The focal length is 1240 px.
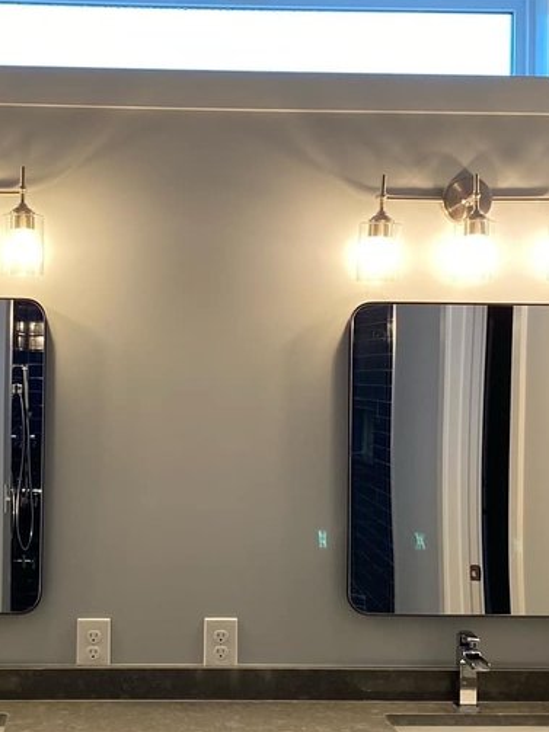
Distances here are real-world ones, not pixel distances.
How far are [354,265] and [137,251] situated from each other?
510 millimetres

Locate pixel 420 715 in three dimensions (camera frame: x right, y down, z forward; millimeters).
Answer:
(324, 785, 2794)

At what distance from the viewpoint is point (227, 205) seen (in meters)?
2.91

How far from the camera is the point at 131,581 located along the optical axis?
285cm

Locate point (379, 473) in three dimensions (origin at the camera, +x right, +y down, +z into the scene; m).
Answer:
(0.24, 0.25, 2.91)

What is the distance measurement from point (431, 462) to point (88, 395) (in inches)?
32.2

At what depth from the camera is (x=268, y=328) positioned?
2.92m

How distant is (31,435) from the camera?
2815 millimetres

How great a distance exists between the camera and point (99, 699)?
2803 mm

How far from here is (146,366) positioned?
9.44 feet

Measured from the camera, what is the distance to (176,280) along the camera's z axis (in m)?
2.90

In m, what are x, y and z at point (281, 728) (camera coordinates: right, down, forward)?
(0.01, 0.78, 2.64)

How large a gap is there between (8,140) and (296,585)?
1.24 m

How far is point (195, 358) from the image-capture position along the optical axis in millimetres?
2891

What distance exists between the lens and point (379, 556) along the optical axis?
9.51 feet

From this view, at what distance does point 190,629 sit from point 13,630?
41 centimetres

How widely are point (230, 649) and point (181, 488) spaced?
0.39 meters

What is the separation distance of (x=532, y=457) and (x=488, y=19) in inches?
41.6
